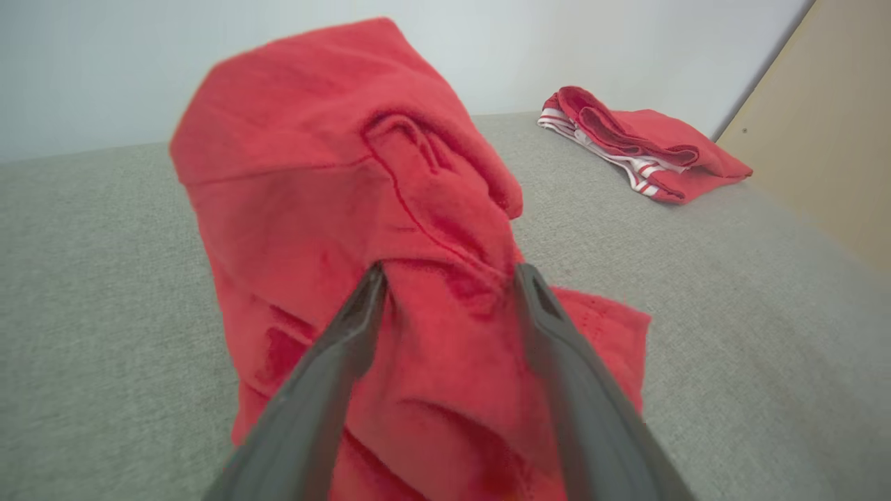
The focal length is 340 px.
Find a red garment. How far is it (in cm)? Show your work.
Position in the image: (632, 133)
Edge pixels: (566, 86), (711, 189)
Size in pixels = √((711 - 566)² + (189 - 86)²) = 178 px
Physical size ≈ 18.2 cm
Distance = focal length · physical size / size in pixels = 340 · 18.2 / 178 = 34.8 cm
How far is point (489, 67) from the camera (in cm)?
51.4
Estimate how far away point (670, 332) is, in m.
0.19
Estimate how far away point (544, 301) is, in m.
0.10
